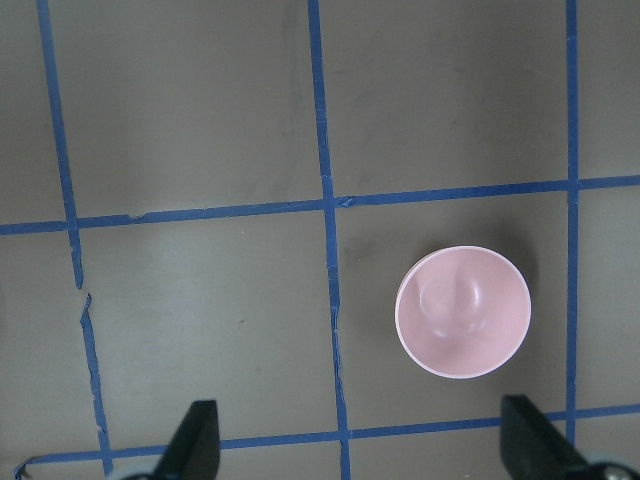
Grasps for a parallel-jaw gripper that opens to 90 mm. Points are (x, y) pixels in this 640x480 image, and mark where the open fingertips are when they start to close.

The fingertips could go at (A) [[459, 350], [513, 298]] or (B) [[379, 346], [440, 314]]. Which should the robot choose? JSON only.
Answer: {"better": "B", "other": "too_narrow"}

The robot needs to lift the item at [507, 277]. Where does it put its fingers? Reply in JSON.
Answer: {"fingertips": [[454, 305], [508, 250]]}

